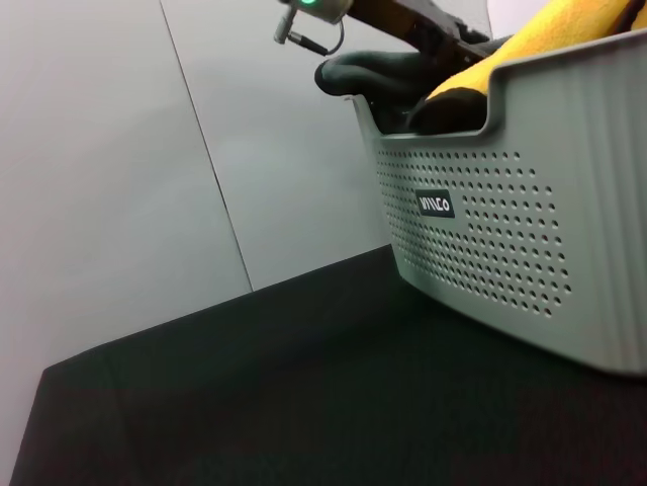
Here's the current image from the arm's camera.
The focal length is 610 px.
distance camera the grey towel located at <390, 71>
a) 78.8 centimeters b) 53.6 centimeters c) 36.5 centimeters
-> b
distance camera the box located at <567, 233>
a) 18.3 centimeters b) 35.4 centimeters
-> b
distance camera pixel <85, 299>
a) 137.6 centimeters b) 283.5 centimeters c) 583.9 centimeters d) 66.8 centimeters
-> d
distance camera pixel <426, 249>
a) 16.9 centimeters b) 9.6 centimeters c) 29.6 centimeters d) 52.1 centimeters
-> d
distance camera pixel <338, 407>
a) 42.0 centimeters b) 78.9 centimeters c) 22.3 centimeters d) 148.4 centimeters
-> a
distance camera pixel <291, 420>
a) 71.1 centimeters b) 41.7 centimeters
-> b
